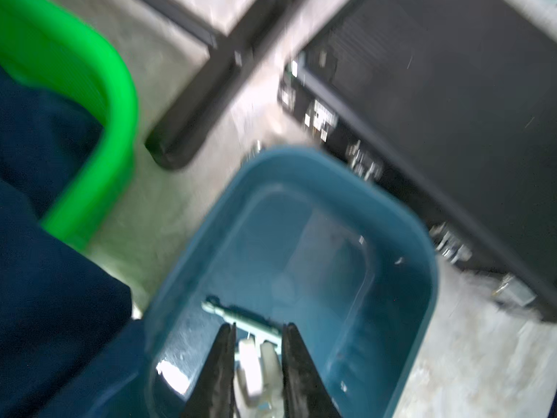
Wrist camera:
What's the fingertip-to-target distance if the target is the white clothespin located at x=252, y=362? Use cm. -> 1.9 cm.
